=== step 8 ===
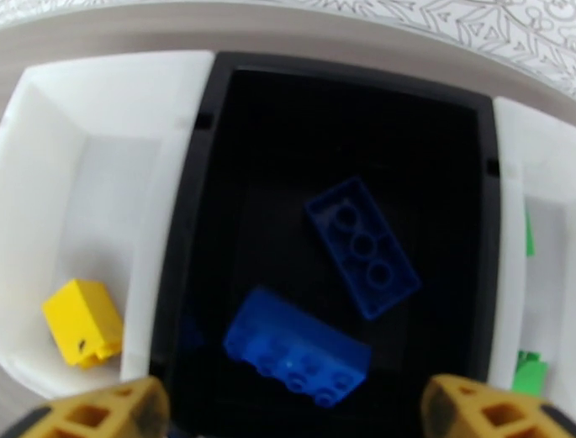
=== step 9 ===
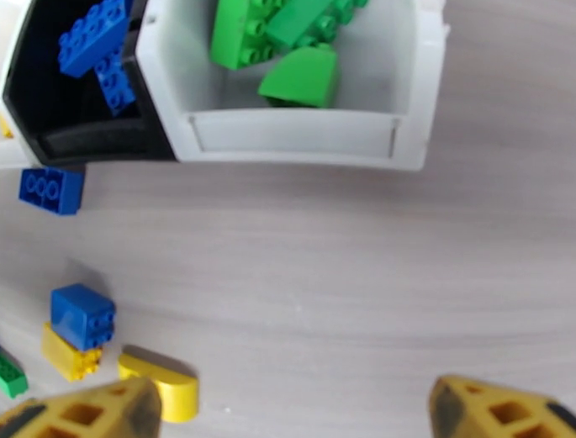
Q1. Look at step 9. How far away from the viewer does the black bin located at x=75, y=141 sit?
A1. 17.9 centimeters

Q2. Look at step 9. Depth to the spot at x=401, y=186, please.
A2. 18.0 centimeters

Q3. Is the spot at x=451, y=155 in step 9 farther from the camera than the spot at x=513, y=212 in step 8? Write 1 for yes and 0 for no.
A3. 1

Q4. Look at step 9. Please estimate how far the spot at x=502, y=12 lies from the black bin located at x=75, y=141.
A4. 27.9 centimeters

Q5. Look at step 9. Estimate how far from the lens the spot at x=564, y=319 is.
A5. 15.8 centimeters

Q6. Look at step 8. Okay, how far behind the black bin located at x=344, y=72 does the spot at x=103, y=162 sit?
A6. 7.8 centimeters

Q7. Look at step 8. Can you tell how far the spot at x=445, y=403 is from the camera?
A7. 7.5 centimeters

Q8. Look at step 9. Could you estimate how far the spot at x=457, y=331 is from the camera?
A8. 17.4 centimeters

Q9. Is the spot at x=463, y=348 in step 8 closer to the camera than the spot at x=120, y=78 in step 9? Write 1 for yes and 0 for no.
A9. 1

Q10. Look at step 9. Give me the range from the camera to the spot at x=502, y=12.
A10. 16.0 centimeters

